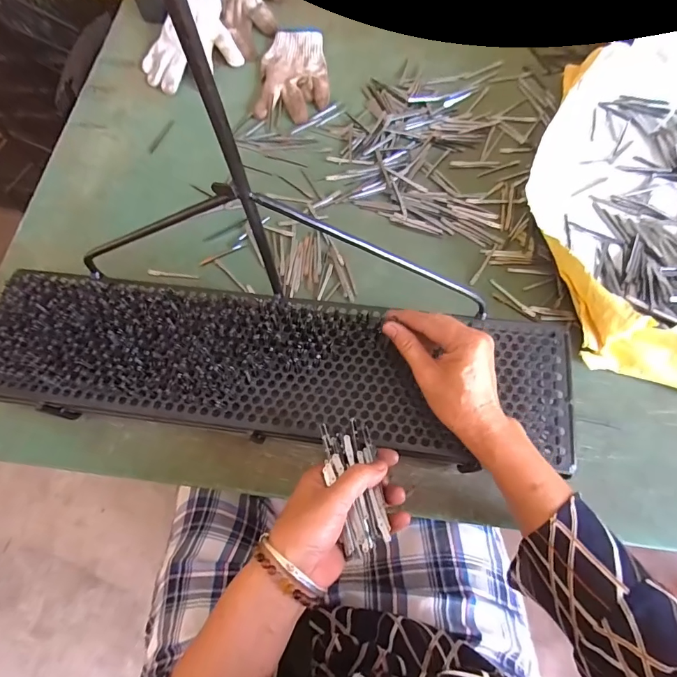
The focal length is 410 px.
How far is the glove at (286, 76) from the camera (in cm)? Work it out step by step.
Endpoints: (296, 30), (296, 124)
Actual size ≈ 14.6 cm
Apparent size = 124 − 30 = 94 px
Distance from the camera = focal length × actual size / apparent size = 410 × 14.6 / 94 = 63.7 cm
